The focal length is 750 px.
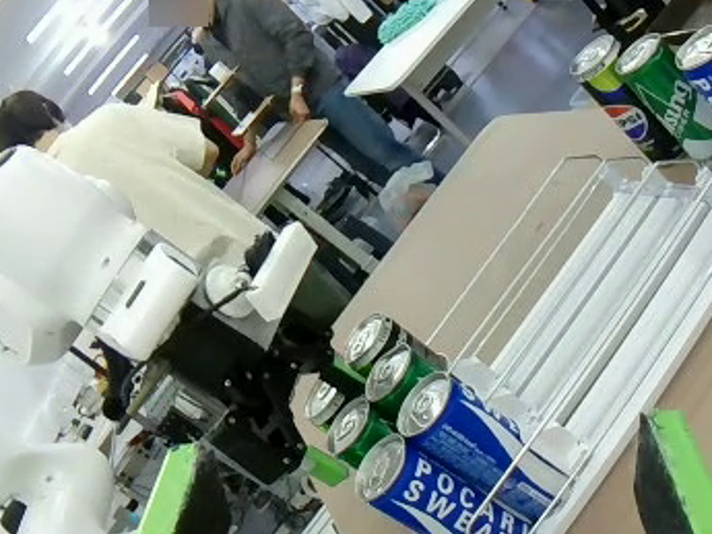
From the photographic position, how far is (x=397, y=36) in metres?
2.501

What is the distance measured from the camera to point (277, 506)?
3034mm

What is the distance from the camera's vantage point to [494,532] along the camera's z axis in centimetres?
50.2

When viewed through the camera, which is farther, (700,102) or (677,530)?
(700,102)

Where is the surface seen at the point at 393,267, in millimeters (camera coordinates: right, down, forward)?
(55, 0, 1121)

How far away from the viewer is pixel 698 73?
51.1 centimetres

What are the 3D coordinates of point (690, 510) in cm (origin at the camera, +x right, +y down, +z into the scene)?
(5.5, 4.1, 11.2)

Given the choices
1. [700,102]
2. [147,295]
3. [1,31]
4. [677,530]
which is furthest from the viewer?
[1,31]

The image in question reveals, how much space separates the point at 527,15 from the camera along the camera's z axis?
4436 mm

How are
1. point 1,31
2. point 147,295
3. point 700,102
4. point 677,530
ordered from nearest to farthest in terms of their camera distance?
point 677,530, point 147,295, point 700,102, point 1,31

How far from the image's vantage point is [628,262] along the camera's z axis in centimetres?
63.6

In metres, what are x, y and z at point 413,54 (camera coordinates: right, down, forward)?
(0.159, -0.616, 2.112)

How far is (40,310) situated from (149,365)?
0.090 m

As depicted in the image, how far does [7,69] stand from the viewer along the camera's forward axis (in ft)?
13.598

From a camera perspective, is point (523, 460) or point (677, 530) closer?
point (677, 530)

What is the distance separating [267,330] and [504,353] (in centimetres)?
28.6

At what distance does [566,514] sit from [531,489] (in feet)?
0.115

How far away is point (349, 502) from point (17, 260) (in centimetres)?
45.3

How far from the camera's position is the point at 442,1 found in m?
2.305

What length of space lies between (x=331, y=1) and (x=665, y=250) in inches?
159.38

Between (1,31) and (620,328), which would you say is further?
(1,31)

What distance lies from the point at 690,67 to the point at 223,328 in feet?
1.286

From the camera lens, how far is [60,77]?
429.5 centimetres
